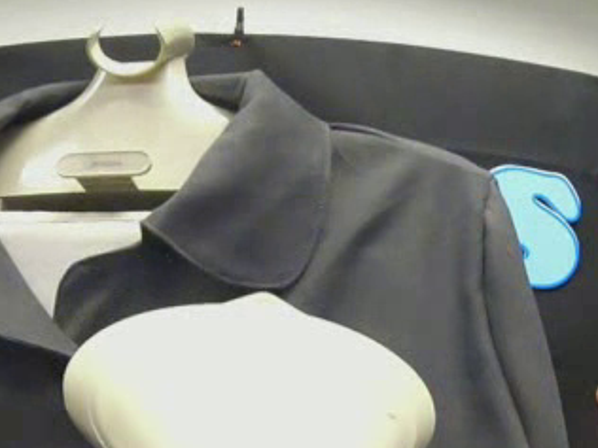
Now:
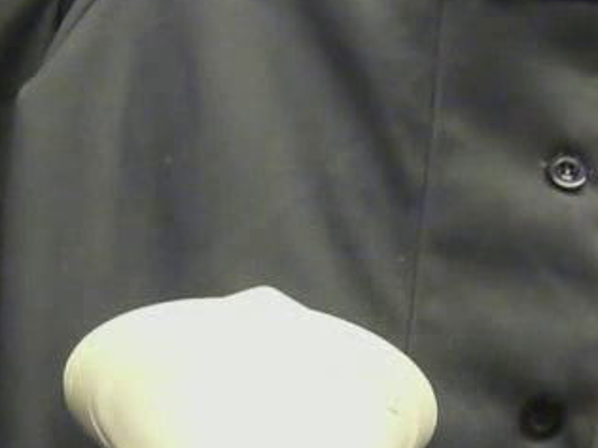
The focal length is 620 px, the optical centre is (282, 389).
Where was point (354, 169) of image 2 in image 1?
out of view
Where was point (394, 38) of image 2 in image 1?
out of view
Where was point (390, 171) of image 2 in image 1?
out of view
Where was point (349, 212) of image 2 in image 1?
out of view
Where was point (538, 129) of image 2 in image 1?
out of view
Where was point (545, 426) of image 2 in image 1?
out of view
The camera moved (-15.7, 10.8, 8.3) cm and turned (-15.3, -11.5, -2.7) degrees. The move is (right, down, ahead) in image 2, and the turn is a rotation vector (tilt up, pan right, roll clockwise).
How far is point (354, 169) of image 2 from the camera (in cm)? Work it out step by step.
Same point in image 1: out of view, so can't triangulate
Depth ~ 22.3 cm
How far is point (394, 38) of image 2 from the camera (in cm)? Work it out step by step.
Same point in image 1: out of view, so can't triangulate
Depth ~ 20.9 cm
